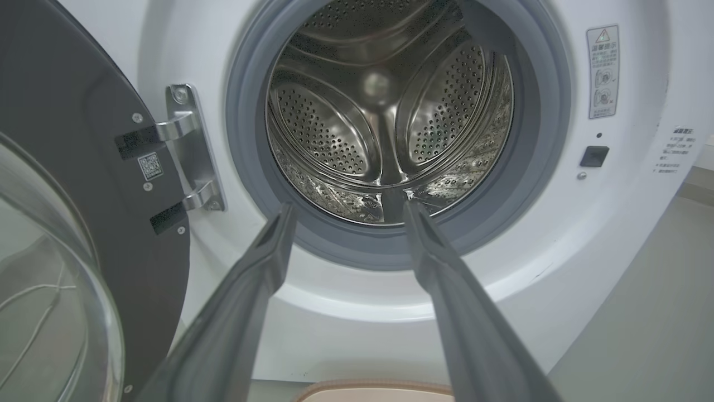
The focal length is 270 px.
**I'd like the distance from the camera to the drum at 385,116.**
~69.0cm.

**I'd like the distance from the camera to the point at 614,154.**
~27.5cm.

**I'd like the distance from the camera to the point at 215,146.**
~29.5cm.

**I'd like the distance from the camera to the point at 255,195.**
~32.2cm.

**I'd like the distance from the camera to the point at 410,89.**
~65.9cm.

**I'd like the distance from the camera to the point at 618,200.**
~28.4cm.

